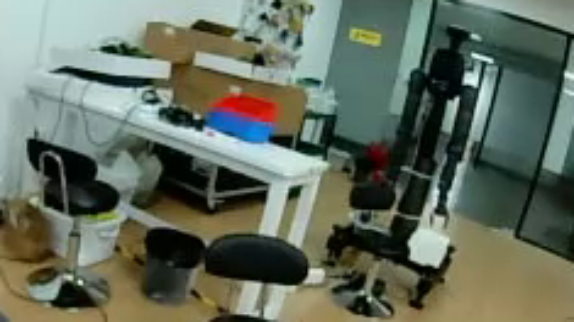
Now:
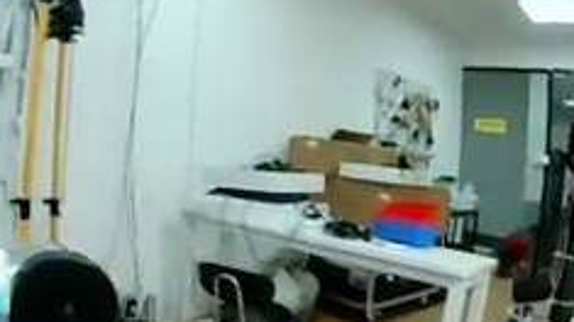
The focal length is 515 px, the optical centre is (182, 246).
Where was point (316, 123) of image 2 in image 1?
[177, 11]
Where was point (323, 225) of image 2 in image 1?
[158, 111]
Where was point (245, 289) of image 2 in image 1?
[68, 166]
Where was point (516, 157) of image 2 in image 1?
[387, 70]
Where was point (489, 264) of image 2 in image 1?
[320, 166]
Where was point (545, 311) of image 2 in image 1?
[387, 220]
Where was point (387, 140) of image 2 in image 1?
[252, 35]
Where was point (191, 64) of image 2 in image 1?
out of view
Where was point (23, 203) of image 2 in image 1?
out of view
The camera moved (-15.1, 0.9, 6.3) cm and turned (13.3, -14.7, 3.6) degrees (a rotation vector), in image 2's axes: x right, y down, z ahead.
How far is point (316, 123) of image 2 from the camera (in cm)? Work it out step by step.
Same point in image 1: (177, 11)
Lens distortion: too large to triangulate
Depth by eye ≈ 315.7 cm
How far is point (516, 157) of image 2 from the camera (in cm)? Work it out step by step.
Same point in image 1: (387, 70)
Lens distortion: too large to triangulate
Depth by eye ≈ 391.2 cm
